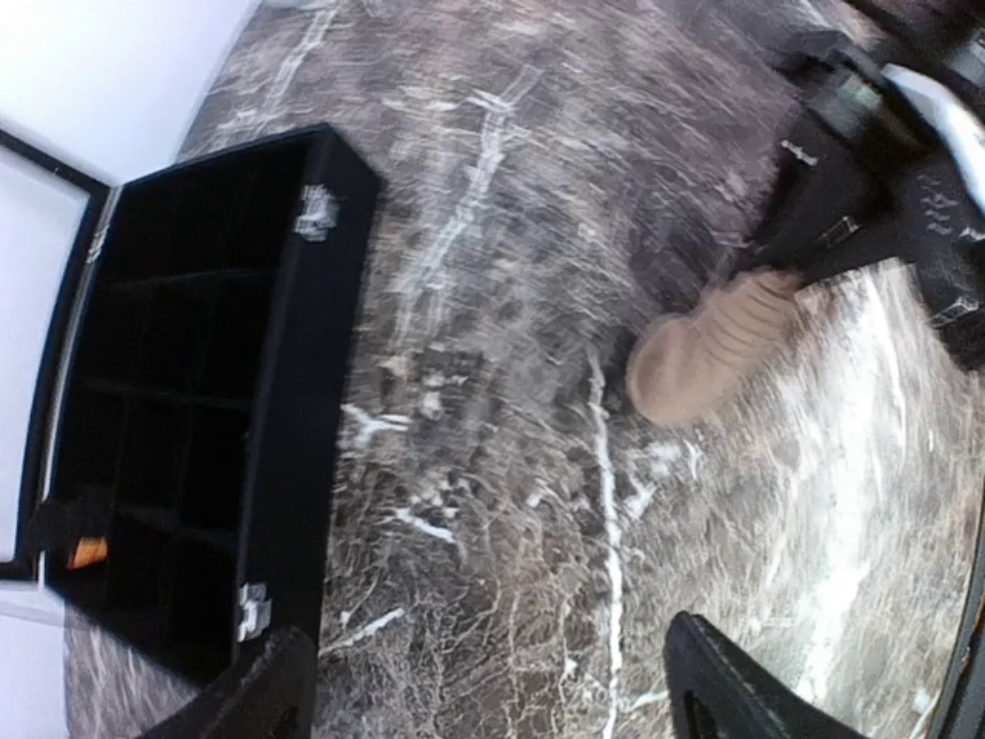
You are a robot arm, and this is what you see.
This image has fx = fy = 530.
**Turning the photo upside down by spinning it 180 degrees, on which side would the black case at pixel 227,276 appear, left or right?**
right

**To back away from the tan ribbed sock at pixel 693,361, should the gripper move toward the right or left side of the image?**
left

